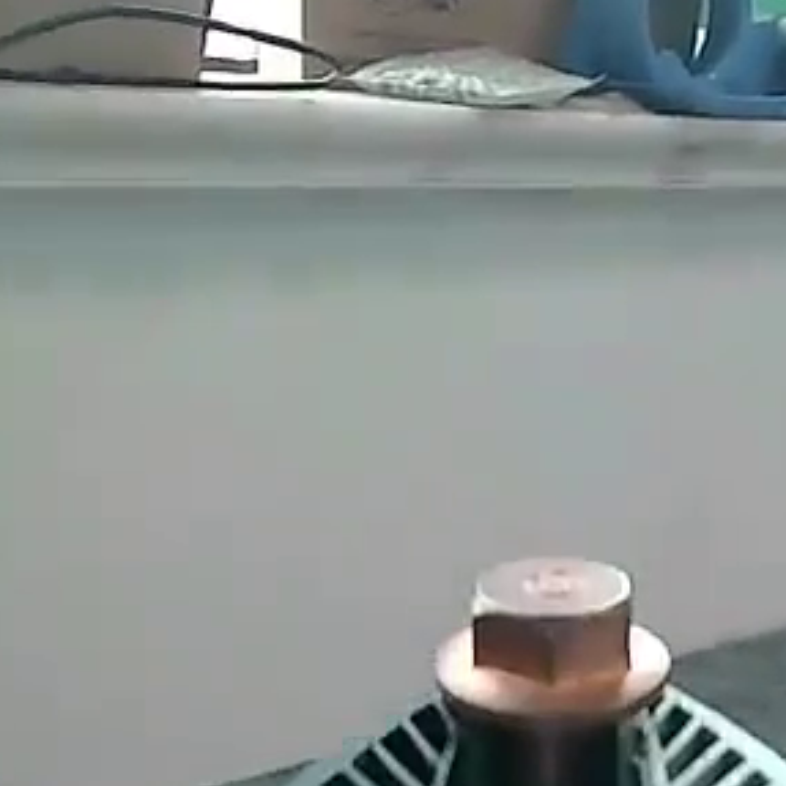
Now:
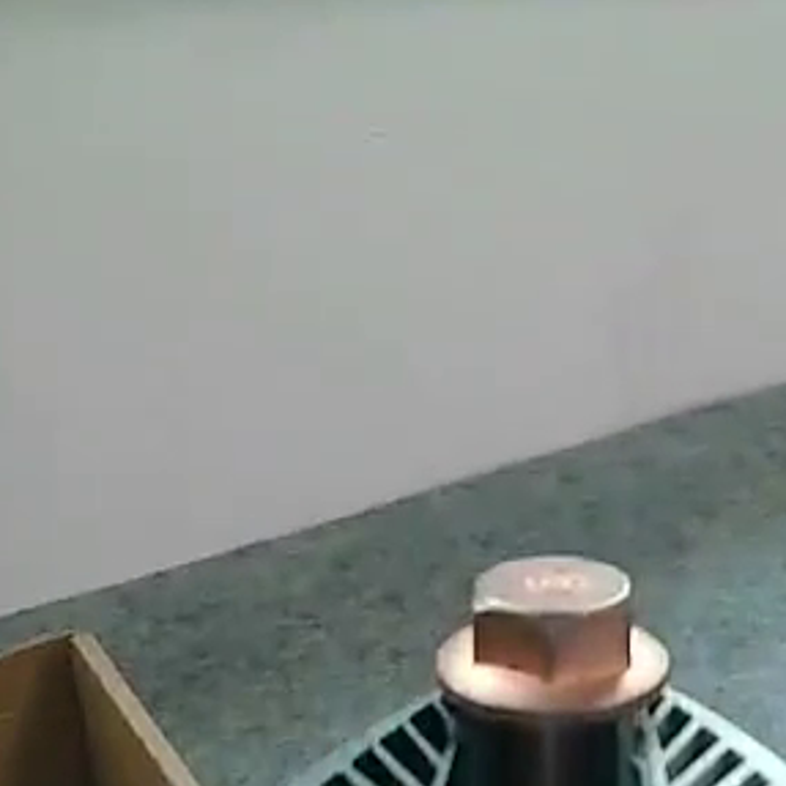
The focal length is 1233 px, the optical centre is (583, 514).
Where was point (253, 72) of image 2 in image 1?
[333, 337]
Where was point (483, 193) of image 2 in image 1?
[528, 443]
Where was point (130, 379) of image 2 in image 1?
[199, 604]
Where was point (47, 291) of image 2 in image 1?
[135, 523]
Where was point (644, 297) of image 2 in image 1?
[672, 540]
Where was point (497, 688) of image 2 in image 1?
moved
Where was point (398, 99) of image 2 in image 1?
[457, 362]
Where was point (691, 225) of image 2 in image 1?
[716, 476]
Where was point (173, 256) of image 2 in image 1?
[249, 493]
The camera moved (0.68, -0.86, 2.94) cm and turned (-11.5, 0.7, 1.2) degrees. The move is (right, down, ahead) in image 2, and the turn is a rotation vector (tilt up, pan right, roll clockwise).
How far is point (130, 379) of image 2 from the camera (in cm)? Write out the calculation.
In image 1: (199, 604)
Lens distortion: small
With the camera's turn undone = (199, 604) rotated by (11.5, -0.7, -1.2) degrees = (180, 364)
Shift in x = 180 - 130 = 50 px
Pixels from centre = 180 - 583 = -403 px
Depth = (focal length · move right - pixels from centre · move ahead) / shift = (1233 · 0.68 - (-403) · 2.94) / 50 = (838.44 - (-1184.82)) / 50 = 2023.26 / 50 = 40.5 cm
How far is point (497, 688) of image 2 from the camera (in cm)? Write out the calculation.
In image 1: it moved, so can't triangulate
Depth by eye ≈ 11.3 cm
